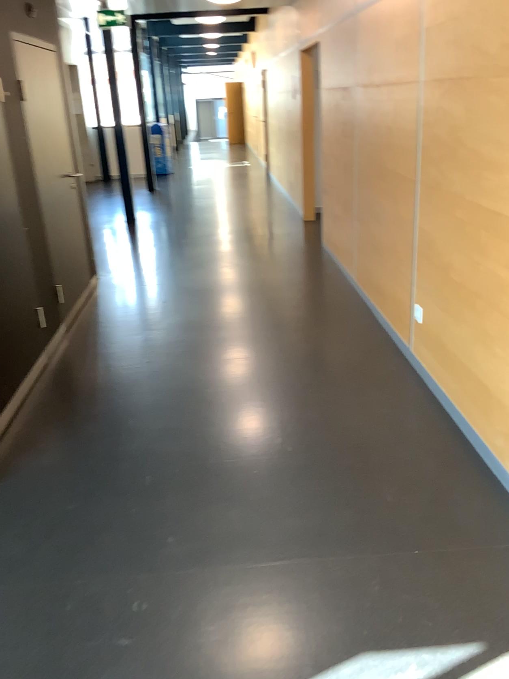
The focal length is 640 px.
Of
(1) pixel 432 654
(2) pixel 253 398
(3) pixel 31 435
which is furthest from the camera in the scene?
(2) pixel 253 398

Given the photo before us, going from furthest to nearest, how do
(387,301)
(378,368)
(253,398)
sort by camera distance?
(387,301) > (378,368) > (253,398)

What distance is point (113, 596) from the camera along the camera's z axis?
2.14 m

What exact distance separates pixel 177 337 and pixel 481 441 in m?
2.27

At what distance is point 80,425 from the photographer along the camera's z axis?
3.28m

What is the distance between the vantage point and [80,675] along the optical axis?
186 centimetres

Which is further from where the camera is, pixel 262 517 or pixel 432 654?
pixel 262 517

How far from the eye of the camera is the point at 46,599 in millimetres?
2146

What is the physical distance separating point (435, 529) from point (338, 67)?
3813 mm

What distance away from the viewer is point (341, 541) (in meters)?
2.34

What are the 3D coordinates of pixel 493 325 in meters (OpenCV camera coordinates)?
(0.93, -0.05, 2.51)

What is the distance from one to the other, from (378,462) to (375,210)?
190 centimetres

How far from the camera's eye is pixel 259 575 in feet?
7.21

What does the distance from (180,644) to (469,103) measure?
7.27 ft

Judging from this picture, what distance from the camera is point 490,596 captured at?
2049 millimetres

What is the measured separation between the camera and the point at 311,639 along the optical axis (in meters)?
1.93

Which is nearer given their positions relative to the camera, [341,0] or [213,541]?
[213,541]

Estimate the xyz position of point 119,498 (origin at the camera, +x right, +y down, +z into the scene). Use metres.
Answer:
(-0.56, 0.66, 2.66)

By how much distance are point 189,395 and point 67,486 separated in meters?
0.95

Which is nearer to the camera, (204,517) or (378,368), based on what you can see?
(204,517)

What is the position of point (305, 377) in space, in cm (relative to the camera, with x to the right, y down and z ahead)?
(29, 22, 369)

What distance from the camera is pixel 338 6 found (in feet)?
15.7

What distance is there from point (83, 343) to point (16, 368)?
73 centimetres
